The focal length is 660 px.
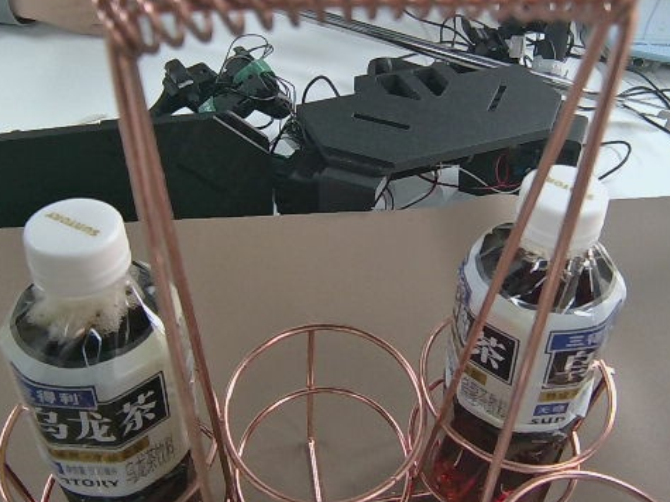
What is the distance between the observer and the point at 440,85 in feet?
2.117

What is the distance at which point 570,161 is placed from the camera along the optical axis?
1.960ft

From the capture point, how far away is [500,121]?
1.900ft

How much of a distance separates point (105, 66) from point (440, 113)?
1.621ft

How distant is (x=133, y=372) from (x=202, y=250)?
0.280 metres

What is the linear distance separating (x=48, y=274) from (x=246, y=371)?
0.235 metres

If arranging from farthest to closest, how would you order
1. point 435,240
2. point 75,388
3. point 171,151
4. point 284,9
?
point 171,151
point 435,240
point 75,388
point 284,9

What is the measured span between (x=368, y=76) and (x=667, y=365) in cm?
37.3

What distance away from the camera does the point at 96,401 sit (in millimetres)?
219

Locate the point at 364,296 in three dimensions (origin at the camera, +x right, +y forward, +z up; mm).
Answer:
(21, 470, -33)

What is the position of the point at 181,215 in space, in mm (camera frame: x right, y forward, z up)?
(-138, 593, 33)

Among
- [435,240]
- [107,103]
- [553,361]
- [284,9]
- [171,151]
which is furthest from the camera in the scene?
[107,103]

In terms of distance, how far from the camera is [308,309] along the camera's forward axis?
0.461 metres

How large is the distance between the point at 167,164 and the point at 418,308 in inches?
9.67

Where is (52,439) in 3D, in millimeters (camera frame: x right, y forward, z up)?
(-99, 235, -66)

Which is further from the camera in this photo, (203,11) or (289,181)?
(289,181)

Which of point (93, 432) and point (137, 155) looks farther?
point (93, 432)

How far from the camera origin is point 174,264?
15.9 centimetres

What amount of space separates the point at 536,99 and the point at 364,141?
0.182 metres

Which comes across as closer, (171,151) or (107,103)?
(171,151)

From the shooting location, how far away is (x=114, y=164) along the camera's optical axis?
1.775 feet

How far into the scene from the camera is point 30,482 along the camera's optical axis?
1.215 ft

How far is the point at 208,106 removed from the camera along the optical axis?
0.631m
